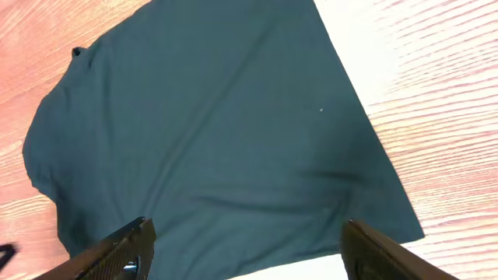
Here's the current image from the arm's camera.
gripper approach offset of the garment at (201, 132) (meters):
0.30
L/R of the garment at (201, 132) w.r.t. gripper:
left
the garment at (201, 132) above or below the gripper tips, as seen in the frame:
above
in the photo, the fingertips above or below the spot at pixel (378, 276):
above
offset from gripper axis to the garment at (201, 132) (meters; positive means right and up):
[-0.07, -0.09]
